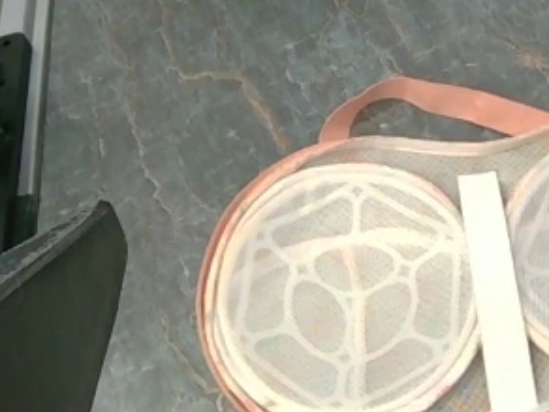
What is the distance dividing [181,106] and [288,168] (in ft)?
0.387

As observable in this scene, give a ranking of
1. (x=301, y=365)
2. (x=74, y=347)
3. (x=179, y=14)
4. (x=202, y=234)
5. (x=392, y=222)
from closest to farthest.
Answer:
(x=74, y=347) → (x=301, y=365) → (x=392, y=222) → (x=202, y=234) → (x=179, y=14)

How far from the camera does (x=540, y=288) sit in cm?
41.5

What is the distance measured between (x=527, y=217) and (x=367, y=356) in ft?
0.375

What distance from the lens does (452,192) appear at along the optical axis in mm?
457

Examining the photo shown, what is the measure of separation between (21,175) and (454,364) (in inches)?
12.53

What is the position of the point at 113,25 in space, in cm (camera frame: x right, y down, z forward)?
(-12.1, -13.7, 62.2)

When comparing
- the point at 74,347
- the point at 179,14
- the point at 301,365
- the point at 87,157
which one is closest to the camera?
the point at 74,347

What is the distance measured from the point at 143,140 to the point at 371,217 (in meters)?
0.178

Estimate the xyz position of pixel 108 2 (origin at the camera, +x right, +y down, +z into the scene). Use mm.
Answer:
(-128, -159, 637)

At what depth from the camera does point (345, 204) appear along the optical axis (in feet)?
1.540

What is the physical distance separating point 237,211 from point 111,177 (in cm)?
11.5

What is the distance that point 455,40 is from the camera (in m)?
0.531

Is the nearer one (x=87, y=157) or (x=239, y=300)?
(x=239, y=300)

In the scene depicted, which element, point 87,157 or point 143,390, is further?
point 87,157

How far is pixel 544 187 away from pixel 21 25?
425 millimetres

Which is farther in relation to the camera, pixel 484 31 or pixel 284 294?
pixel 484 31

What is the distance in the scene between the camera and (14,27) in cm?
64.8

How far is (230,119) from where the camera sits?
21.52 inches

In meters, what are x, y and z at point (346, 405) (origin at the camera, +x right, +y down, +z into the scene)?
(0.037, 0.098, 0.410)

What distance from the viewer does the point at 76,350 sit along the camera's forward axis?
0.130 meters

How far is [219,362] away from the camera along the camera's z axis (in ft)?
1.400

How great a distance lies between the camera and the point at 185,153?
1.775 ft
